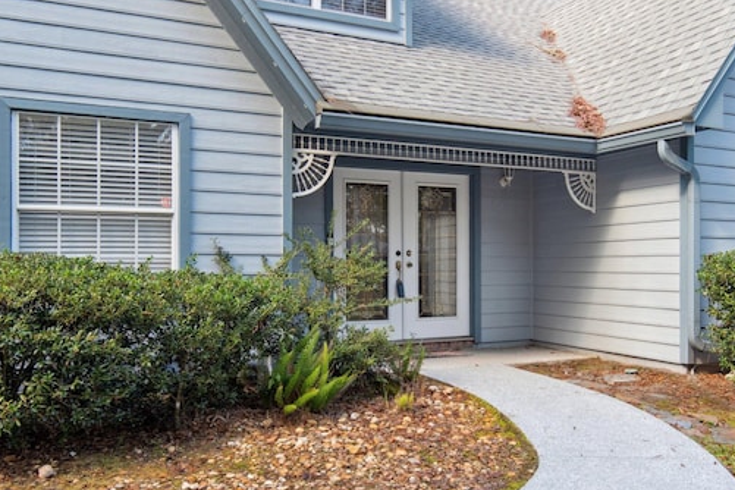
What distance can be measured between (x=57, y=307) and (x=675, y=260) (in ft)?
19.5

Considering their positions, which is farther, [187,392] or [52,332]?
[187,392]

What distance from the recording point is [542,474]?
381 centimetres

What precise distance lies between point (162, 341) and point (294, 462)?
1.16m

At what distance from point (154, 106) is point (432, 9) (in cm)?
539

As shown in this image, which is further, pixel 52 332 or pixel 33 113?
pixel 33 113

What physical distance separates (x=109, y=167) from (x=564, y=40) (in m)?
7.35

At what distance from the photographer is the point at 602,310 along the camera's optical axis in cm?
794

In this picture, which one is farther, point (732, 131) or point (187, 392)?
point (732, 131)

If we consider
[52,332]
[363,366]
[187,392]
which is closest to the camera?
[52,332]

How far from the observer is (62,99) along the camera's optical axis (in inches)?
217

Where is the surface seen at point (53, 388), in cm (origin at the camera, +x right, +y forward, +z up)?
(-180, 390, -82)

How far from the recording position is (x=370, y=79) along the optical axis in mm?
7190

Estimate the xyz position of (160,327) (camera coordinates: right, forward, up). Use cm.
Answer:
(-132, 434, -53)

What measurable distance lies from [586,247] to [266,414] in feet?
16.2

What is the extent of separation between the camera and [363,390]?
5.57m

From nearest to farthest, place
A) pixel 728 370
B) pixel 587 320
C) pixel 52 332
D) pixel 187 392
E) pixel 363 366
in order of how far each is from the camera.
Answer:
pixel 52 332
pixel 187 392
pixel 363 366
pixel 728 370
pixel 587 320

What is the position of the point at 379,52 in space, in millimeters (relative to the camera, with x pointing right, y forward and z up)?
(143, 7940, 2268)

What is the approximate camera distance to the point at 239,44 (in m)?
6.02

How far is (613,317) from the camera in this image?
7.79 metres

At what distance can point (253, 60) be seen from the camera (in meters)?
6.07

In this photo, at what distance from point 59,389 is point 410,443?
7.07ft

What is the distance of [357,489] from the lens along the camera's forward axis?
3.60 metres
